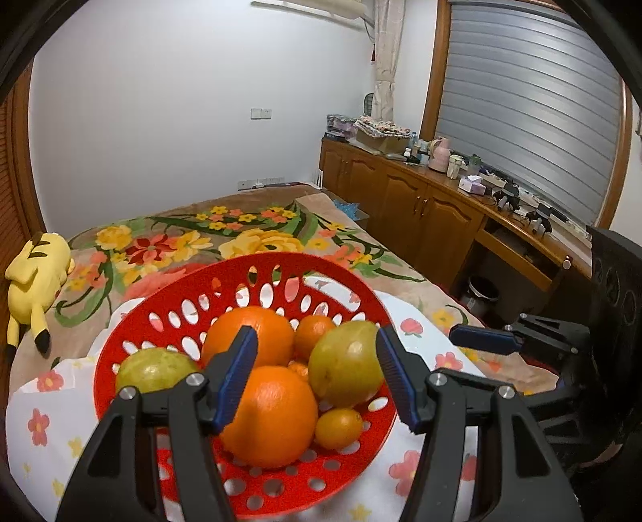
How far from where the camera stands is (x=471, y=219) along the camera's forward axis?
1093 millimetres

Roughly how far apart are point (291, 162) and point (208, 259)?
151.0cm

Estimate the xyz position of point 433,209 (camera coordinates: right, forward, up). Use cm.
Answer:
(66.2, 129.1, 33.3)

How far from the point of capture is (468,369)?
0.27m

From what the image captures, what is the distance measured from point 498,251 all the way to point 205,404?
1.32 meters

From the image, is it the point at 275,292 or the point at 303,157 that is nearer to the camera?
the point at 275,292

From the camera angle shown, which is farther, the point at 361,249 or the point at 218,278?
the point at 361,249

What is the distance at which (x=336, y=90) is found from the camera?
177.9 cm

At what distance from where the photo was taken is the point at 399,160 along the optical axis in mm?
1511

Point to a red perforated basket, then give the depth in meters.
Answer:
[168,317], 0.211 meters

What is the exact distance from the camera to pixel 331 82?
1.71 m

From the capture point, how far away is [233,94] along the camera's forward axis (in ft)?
4.67

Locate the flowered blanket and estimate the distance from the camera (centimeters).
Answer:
(241, 233), 99.9 centimeters

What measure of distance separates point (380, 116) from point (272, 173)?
3.425ft

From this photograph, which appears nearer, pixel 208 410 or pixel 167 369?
pixel 208 410

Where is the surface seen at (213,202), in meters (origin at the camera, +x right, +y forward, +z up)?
(-0.550, 1.175, 0.336)

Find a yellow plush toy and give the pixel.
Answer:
(35, 281)

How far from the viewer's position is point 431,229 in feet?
4.38

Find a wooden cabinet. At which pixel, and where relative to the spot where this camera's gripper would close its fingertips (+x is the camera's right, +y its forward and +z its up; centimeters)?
(418, 198), offset (60.2, 123.4, 44.2)

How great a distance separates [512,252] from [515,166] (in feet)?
2.28

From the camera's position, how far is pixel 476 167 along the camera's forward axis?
1239 millimetres
